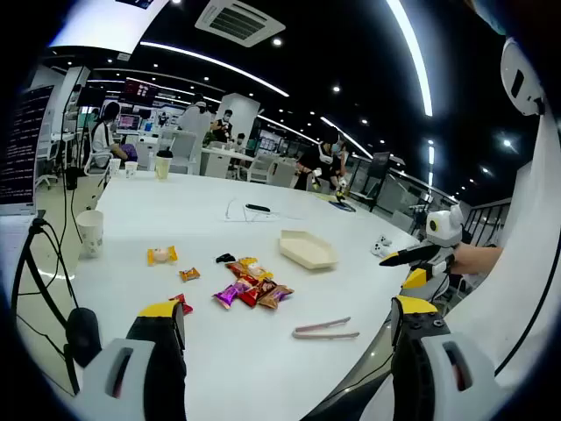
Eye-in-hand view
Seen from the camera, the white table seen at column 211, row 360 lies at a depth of 19.1 cm.
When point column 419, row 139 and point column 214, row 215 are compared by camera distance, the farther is point column 419, row 139.
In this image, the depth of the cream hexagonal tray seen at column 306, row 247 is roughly 64.1 cm.
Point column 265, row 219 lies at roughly 76.9 cm from the camera.
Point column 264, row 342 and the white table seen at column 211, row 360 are 9.5 cm apart.
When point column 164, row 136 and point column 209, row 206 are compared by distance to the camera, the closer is point column 209, row 206.
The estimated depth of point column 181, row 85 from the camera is 403.6 cm.
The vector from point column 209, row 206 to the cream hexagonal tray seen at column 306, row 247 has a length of 40.9 cm.
